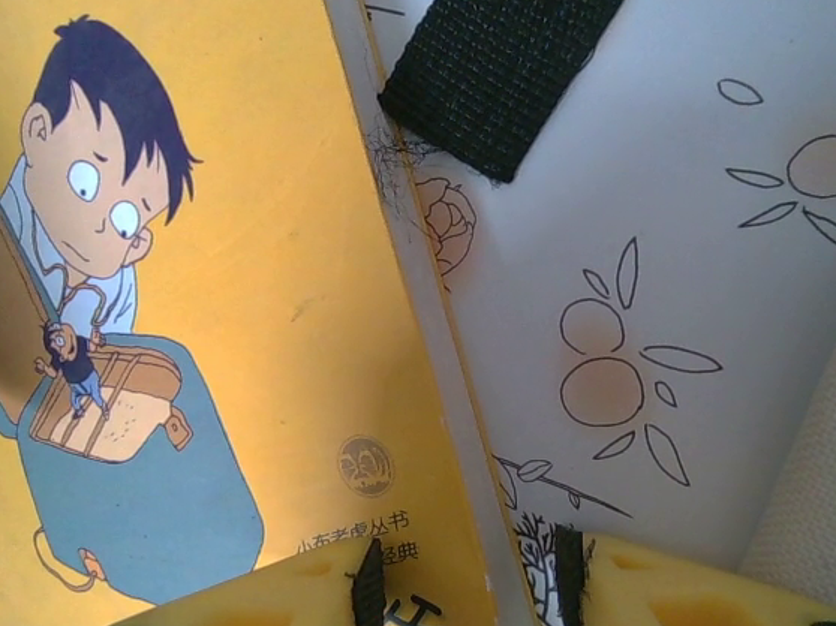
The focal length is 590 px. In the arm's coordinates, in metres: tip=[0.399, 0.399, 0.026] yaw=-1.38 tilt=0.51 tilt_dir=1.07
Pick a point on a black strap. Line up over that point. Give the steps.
Black strap: pixel (499, 63)
Where the gripper would land: (473, 562)
Error right in the image ≈ 0.005 m
Error up in the image ≈ 0.077 m
Image right, in the arm's axes = (cos(yaw), sin(yaw)) = (cos(-1.38), sin(-1.38)) = (0.190, -0.982)
Image up, in the arm's axes = (-sin(yaw), cos(yaw)) = (0.982, 0.190)
Move = error right × image right + error up × image up = 0.005 × (0.190, -0.982) + 0.077 × (0.982, 0.190) = (0.077, 0.010) m
Goal = tip + move = (0.399, 0.399) + (0.077, 0.010) = (0.476, 0.409) m
Length of the move = √(0.077² + 0.010²) = 0.078 m
Lined up before the move (within 0.02 m)? 0.078 ≥ 0.02, so no
